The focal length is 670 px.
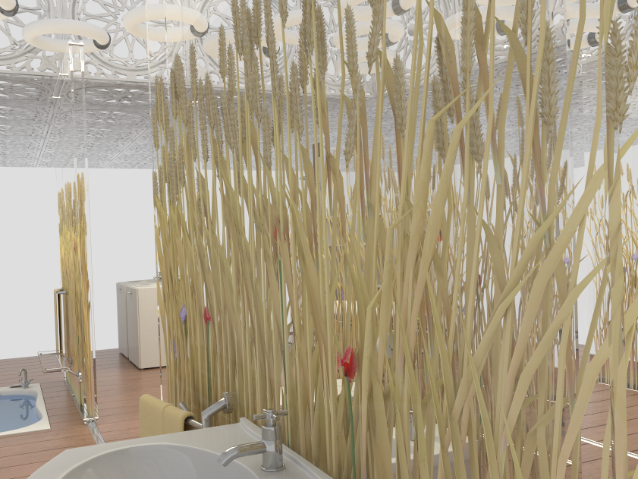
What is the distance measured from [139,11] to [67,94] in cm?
100

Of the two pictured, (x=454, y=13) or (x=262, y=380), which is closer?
(x=454, y=13)

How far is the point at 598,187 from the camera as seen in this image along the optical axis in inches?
21.1

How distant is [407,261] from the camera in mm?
799

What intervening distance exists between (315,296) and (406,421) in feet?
0.94

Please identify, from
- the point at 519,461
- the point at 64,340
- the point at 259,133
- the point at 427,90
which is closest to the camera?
the point at 519,461

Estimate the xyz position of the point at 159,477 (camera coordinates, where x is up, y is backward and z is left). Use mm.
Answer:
(-437, -1227, 292)

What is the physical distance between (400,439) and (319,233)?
34 cm

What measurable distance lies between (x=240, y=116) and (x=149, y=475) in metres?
0.70

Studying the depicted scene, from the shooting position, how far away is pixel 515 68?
0.62 metres

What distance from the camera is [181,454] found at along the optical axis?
48.9 inches

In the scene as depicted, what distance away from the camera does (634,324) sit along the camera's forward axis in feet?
1.84

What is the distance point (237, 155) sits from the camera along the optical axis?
54.0 inches

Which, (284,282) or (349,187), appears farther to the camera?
(284,282)

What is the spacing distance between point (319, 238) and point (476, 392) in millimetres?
407

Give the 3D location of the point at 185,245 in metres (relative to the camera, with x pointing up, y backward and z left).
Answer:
(-0.02, -1.79, 0.36)

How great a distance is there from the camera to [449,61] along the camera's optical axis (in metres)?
0.71

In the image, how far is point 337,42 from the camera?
95 cm

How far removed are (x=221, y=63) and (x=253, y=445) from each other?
2.63ft

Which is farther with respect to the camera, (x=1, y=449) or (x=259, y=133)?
(x=1, y=449)

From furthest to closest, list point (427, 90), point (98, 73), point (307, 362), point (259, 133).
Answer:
1. point (98, 73)
2. point (259, 133)
3. point (307, 362)
4. point (427, 90)

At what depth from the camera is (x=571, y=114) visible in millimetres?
561

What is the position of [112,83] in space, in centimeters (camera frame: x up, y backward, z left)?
(151, -657, 200)
